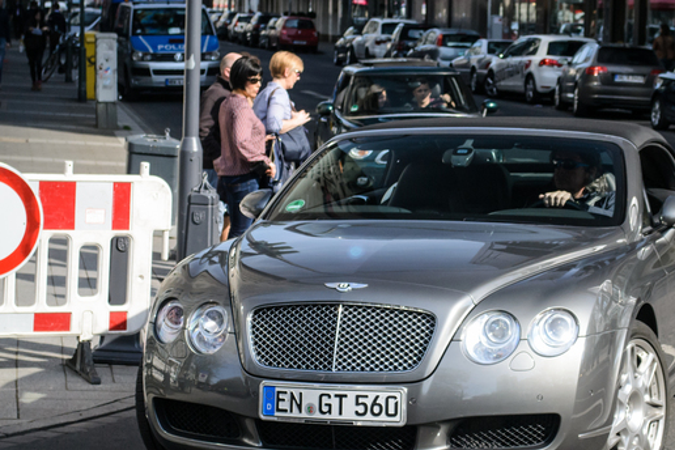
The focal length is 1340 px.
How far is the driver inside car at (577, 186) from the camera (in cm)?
579.7
